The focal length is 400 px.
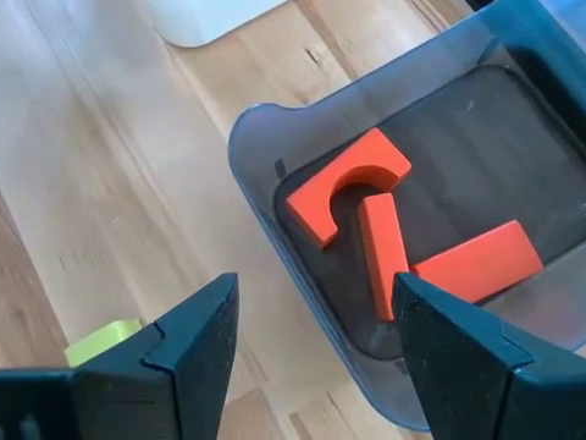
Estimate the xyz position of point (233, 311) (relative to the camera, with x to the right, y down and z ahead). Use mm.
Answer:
(-14, 22, 94)

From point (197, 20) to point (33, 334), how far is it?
223mm

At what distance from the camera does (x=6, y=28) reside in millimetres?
264

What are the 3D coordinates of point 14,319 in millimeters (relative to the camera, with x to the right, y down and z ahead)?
(-162, 58, 223)

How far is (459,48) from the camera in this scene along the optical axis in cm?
22.6

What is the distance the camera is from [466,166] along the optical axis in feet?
0.775

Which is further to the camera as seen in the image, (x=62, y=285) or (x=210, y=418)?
(x=62, y=285)

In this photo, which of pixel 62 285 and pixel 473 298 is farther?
pixel 62 285

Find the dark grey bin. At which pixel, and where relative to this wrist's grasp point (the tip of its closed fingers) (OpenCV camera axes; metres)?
(250,136), offset (-0.025, -0.053, 0.054)

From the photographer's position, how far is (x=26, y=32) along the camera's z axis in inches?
10.36

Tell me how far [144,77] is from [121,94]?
0.019 m

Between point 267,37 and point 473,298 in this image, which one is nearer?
point 473,298

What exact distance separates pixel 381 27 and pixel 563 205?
159 millimetres

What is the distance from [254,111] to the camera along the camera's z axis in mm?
160

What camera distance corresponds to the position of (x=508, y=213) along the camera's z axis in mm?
229

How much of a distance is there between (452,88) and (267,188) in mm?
131

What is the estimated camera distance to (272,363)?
8.66 inches

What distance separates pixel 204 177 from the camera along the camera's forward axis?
0.795ft
